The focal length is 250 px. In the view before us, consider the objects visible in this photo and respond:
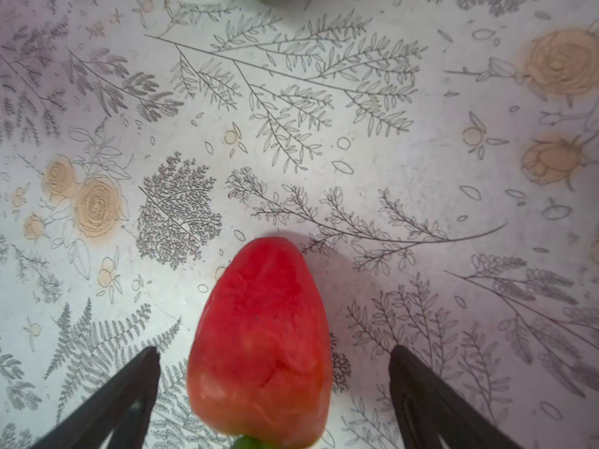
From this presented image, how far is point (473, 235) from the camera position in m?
0.117

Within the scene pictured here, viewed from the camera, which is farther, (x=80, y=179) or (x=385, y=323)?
(x=80, y=179)

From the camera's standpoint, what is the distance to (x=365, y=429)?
0.120 m

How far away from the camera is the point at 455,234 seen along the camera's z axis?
0.118 m

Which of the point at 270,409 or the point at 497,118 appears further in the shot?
the point at 497,118

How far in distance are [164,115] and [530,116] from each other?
0.184 m

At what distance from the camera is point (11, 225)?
16.3cm

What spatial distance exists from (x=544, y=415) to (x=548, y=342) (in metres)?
0.026

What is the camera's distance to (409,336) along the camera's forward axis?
119 millimetres

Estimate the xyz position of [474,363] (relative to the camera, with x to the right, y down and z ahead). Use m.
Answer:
(0.072, 0.054, 0.115)

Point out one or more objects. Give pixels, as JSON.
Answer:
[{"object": "strawberry", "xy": [259, 311]}]

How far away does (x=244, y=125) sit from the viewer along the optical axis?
0.450 ft

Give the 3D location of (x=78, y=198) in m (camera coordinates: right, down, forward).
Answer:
(-0.148, -0.017, 0.154)

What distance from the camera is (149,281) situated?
14.2cm

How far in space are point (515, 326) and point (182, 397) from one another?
161 mm

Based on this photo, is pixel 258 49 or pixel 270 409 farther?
pixel 258 49

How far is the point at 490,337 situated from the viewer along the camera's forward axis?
4.50 inches

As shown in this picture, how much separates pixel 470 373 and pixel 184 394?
0.139m
